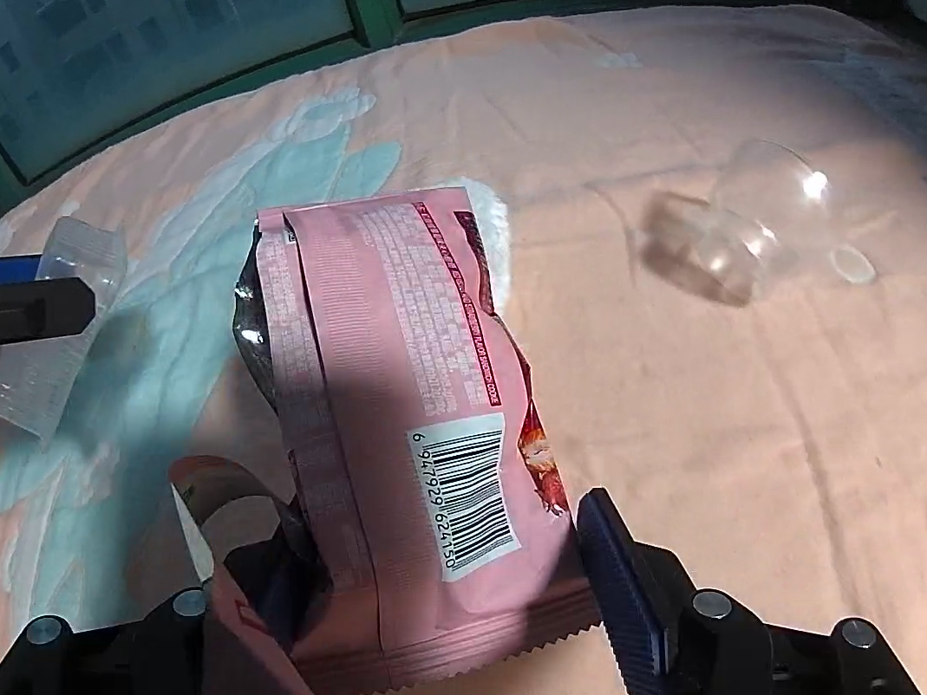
> Okay, the pink snack wrapper versus the cup: which one's closer to the camera?
pink snack wrapper
> I'd like to know the width of the pink snack wrapper. Answer in centimetres.
5.2
